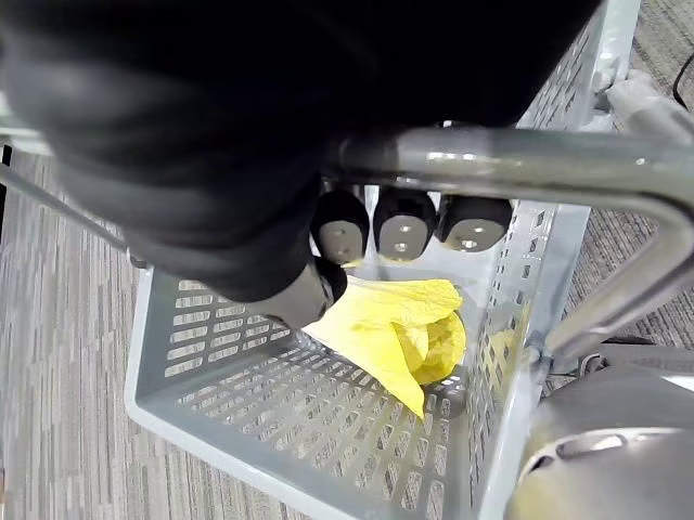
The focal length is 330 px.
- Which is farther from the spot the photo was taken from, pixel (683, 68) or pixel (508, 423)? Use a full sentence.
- Looking at pixel (683, 68) and pixel (508, 423), the one further back is pixel (683, 68).
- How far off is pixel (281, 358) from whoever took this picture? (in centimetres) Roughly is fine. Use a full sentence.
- The camera depth at pixel (281, 358) is 33 centimeters.
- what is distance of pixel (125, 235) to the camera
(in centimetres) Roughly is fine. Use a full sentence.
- Pixel (125, 235) is at a depth of 6 centimeters.
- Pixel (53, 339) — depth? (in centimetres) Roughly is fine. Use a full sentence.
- Seen from the camera, pixel (53, 339) lies at a depth of 112 centimeters.
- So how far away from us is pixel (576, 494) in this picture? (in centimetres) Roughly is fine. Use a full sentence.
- The camera sees pixel (576, 494) at a depth of 12 centimeters.
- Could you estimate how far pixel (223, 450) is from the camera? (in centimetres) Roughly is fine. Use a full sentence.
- The camera sees pixel (223, 450) at a depth of 23 centimeters.
